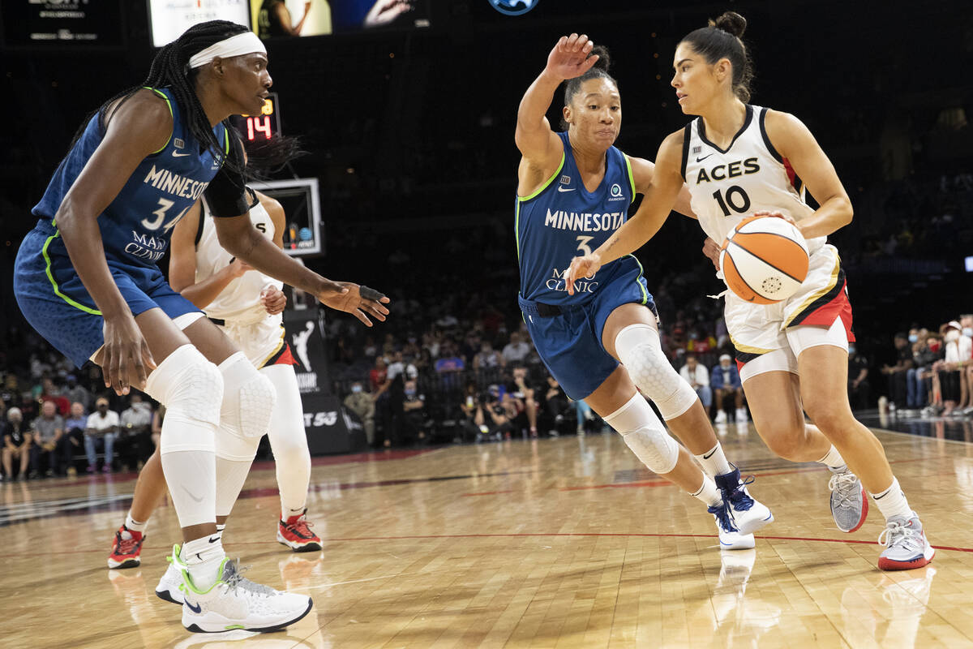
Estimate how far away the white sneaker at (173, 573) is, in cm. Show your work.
Edge pixels: (176, 543), (172, 602)
Real span across the line of sight ≈ 19.5 cm
Span in pixels = √((176 − 172)² + (602 − 543)²) = 59 px
Focal length ≈ 880 px
Depth = focal length × real span / span in pixels = 880 × 19.5 / 59 = 290.8 cm
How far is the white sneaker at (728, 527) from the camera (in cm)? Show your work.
Edge pixels: (724, 503), (740, 550)
Real span across the line of sight ≈ 19.6 cm
Span in pixels = √((740 − 724)² + (550 − 503)²) = 50 px
Depth = focal length × real span / span in pixels = 880 × 19.6 / 50 = 345.0 cm
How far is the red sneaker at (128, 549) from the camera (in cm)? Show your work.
Edge pixels: (124, 525), (112, 569)
Real span across the line of sight ≈ 21.4 cm
Span in pixels = √((124 − 112)² + (569 − 525)²) = 46 px
Depth = focal length × real span / span in pixels = 880 × 21.4 / 46 = 409.4 cm
